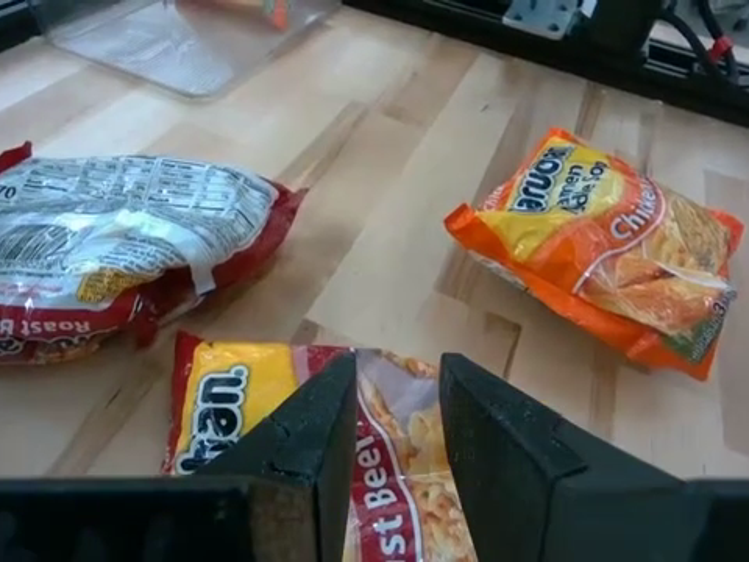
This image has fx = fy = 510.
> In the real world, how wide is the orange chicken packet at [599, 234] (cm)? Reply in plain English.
In reality, the orange chicken packet at [599, 234] is 10.8 cm wide.
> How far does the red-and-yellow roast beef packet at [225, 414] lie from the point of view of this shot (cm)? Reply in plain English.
Relative to the camera, the red-and-yellow roast beef packet at [225, 414] sits at a depth of 15.0 cm.
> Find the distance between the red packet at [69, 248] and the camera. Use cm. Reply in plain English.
The red packet at [69, 248] lies at roughly 17.0 cm from the camera.
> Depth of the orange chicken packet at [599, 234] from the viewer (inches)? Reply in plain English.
The range from the camera to the orange chicken packet at [599, 234] is 8.6 in.
